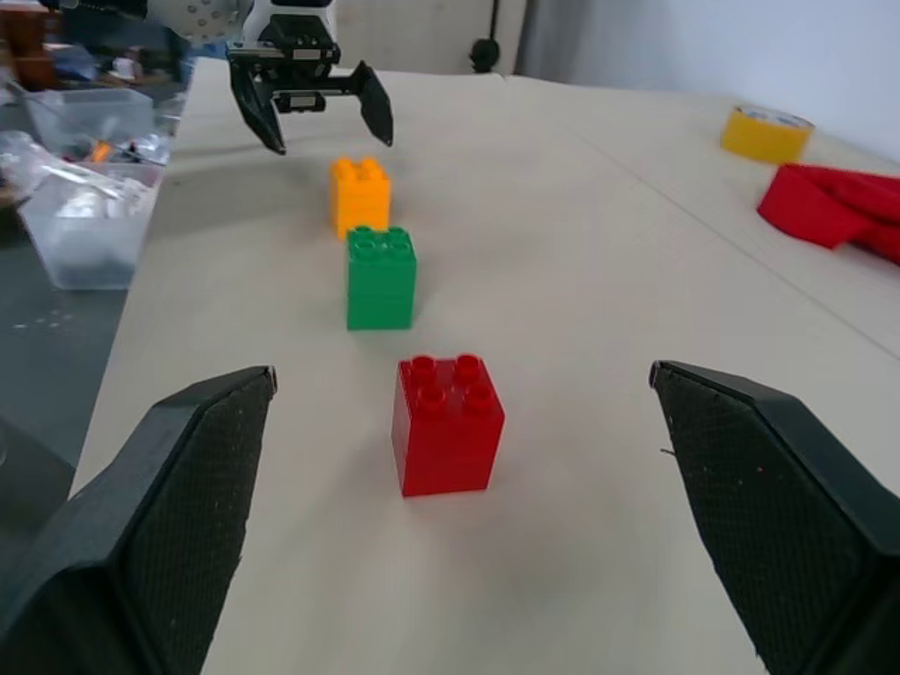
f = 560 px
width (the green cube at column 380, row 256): 1.2 in
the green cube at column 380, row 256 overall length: 1.8 in
